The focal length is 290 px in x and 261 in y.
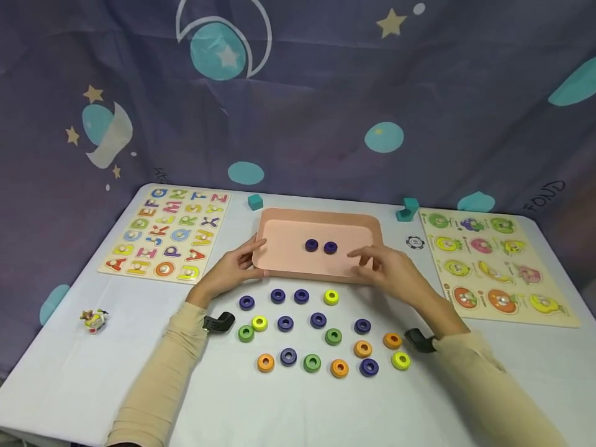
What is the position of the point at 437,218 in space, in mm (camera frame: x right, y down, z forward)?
(329, -12, 728)

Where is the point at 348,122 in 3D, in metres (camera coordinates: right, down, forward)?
(0.097, -0.219, 0.580)

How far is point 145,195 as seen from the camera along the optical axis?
2.398 ft

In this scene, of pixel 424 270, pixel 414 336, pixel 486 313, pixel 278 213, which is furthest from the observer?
pixel 278 213

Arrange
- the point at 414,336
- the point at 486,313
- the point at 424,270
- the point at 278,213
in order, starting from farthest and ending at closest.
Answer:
the point at 278,213
the point at 424,270
the point at 486,313
the point at 414,336

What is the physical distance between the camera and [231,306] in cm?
54.9

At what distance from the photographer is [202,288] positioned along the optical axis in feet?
1.65

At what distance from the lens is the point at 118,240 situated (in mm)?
627

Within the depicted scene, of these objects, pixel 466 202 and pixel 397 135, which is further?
pixel 466 202

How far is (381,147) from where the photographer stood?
62.3 centimetres

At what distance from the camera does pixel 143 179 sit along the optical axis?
754 mm

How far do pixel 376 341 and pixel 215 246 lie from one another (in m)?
0.38

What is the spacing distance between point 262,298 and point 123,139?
502mm

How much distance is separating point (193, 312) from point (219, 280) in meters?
0.08

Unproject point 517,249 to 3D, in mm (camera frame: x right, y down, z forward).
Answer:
(473, 62, 684)

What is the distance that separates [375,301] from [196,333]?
0.33 meters

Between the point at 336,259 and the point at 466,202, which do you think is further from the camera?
the point at 466,202

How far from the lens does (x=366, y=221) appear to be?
722 millimetres

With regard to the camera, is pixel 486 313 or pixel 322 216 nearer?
pixel 486 313

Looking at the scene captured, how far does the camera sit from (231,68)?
19.84 inches

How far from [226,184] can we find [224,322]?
398mm

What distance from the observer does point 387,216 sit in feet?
2.42

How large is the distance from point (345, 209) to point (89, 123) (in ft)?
2.00
